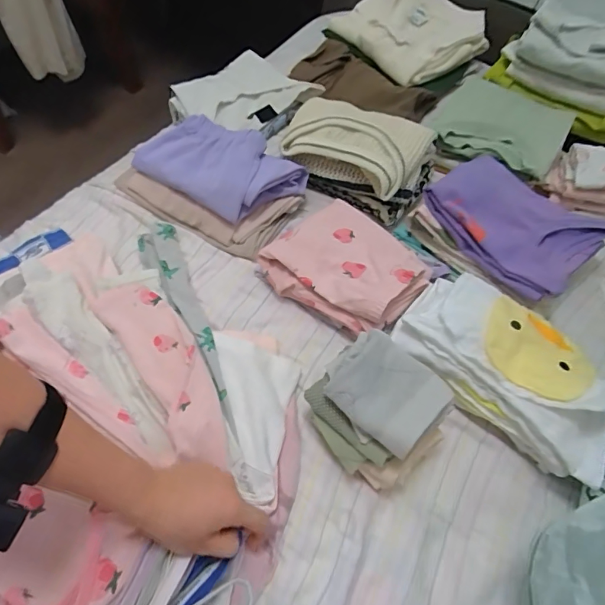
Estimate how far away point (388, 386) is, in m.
0.40
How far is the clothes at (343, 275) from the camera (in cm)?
56.7
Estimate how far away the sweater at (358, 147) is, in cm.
63.8
